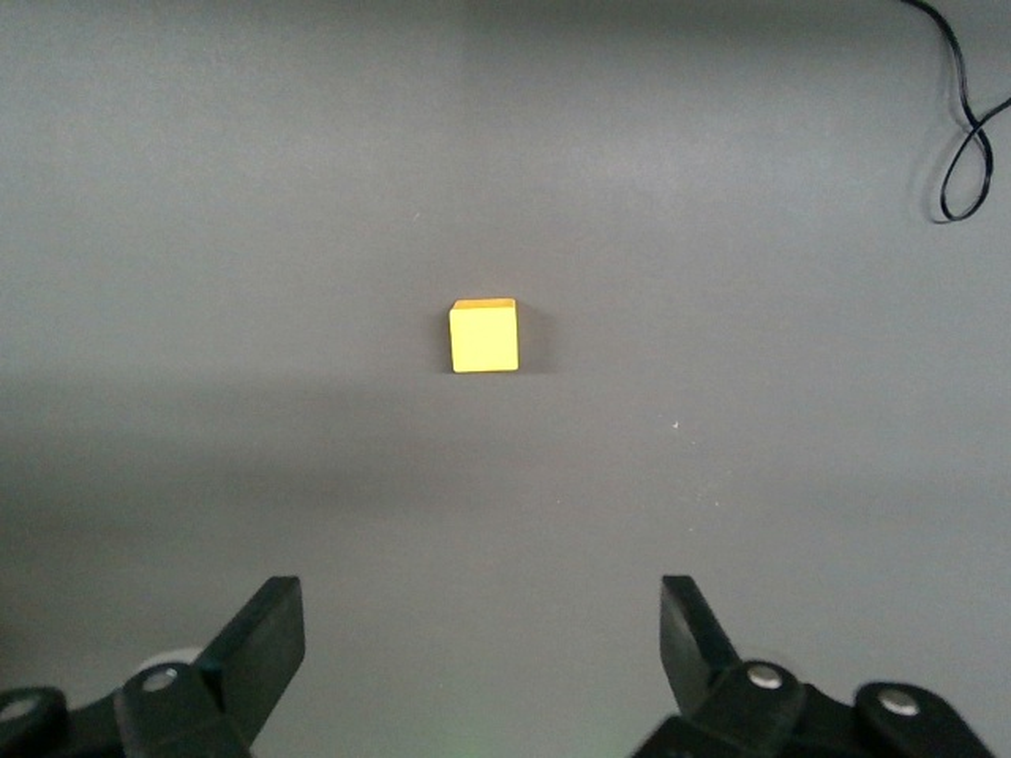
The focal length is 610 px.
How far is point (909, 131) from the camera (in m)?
0.48
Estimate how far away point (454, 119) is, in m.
0.48
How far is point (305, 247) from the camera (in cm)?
50.3
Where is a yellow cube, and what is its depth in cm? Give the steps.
Location: (482, 324)
Opposite edges: (482, 300), (486, 371)
Size in pixels = √((486 - 482)² + (371 - 300)²) = 71 px
Physical size ≈ 5.6 cm
Depth = focal length · physical size / size in pixels = 610 · 5.6 / 71 = 48.1 cm
